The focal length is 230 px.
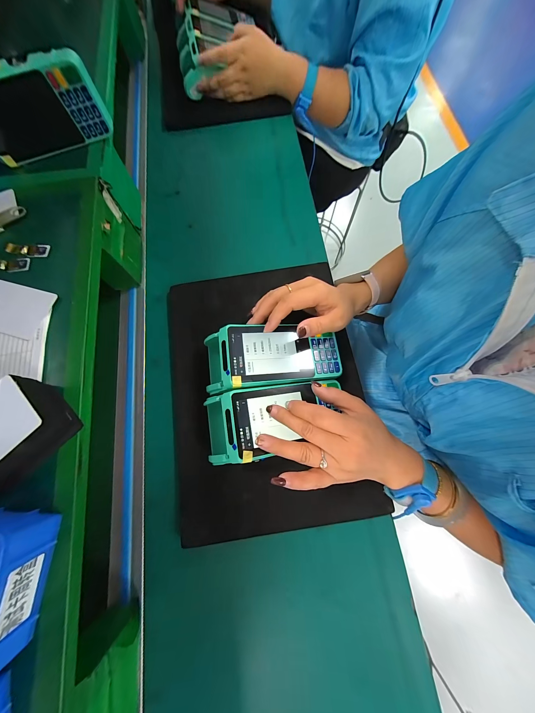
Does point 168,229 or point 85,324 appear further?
point 168,229

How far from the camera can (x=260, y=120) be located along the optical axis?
0.474 meters

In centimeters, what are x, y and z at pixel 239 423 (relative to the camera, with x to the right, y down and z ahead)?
(-3.0, 7.2, 25.3)

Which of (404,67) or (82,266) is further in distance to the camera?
(404,67)

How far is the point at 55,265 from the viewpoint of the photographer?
0.861 ft

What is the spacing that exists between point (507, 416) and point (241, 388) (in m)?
0.234

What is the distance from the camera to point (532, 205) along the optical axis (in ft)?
0.561

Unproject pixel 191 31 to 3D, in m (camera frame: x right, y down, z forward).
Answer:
(-0.143, -0.612, 0.441)

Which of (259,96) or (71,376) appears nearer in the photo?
(71,376)

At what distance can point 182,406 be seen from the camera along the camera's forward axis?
338 millimetres

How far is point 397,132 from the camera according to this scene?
616 mm

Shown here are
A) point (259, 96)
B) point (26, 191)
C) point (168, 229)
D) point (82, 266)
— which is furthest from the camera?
point (259, 96)

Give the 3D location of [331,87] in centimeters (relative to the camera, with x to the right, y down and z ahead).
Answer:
(12.3, -51.6, 44.8)

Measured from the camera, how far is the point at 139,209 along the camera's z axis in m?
0.411

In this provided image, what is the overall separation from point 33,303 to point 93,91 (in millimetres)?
266

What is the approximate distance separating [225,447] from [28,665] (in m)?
0.215

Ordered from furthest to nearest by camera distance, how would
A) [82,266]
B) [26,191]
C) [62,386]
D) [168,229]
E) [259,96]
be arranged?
[259,96]
[168,229]
[26,191]
[82,266]
[62,386]

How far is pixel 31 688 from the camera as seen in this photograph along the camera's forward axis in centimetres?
18.2

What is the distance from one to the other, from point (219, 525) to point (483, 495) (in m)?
0.272

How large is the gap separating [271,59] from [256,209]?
0.250 metres

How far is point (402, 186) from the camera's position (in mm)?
1116

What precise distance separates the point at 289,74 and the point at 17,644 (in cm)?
81.6

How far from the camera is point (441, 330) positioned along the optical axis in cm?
24.7
